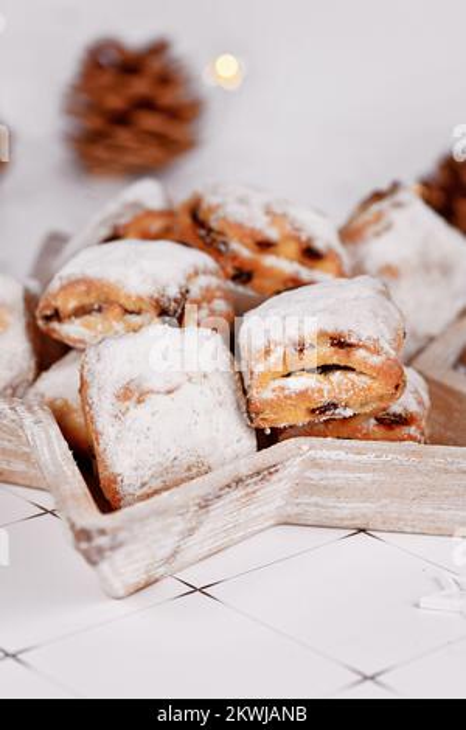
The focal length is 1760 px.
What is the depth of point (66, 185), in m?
0.632
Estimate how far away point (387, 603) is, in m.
0.389
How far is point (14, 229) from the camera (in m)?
0.645
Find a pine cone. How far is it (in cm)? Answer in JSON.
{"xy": [131, 109], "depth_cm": 59.3}
